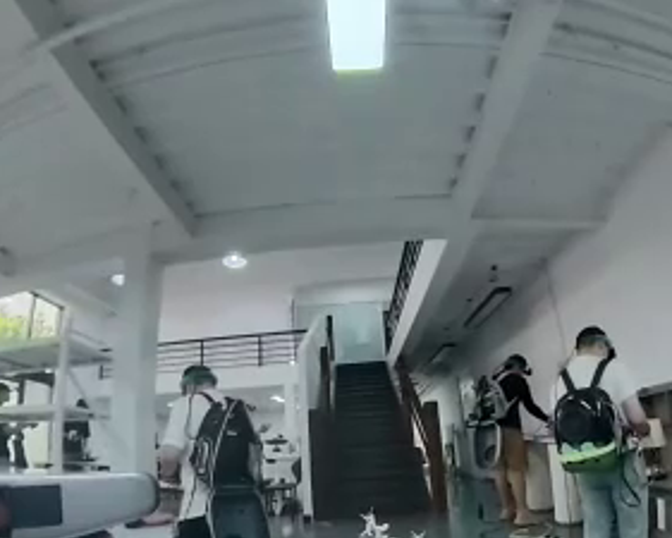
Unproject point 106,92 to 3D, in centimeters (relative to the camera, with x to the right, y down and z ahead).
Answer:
(-122.5, -101.8, 179.4)

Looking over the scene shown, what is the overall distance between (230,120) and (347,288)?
3.301m

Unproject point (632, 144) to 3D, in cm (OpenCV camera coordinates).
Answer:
(210.5, -101.8, 223.0)

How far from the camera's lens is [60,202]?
248.8 cm

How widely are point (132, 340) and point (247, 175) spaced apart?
1.452 metres

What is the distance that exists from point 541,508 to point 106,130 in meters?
4.443

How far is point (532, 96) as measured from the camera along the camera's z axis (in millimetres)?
2017

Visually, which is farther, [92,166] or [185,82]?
[92,166]

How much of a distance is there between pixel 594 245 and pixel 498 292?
1.099m

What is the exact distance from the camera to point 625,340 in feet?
7.711

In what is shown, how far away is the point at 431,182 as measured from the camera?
106.47 inches

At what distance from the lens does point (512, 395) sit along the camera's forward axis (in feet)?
9.614

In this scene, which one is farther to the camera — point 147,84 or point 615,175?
point 615,175

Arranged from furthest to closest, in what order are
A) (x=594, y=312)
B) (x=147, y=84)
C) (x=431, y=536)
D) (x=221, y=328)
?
1. (x=221, y=328)
2. (x=594, y=312)
3. (x=431, y=536)
4. (x=147, y=84)

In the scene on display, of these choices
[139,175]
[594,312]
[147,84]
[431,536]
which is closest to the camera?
[147,84]

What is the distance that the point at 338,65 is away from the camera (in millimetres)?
1399

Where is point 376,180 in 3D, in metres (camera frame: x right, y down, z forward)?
(0.290, -0.645, 2.666)

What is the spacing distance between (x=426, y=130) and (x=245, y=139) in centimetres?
112.0

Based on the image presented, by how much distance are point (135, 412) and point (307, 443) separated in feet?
7.242

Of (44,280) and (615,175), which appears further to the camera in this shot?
(44,280)

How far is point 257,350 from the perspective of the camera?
4.855 metres

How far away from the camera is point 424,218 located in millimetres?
2733

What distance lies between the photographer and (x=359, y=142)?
2348mm
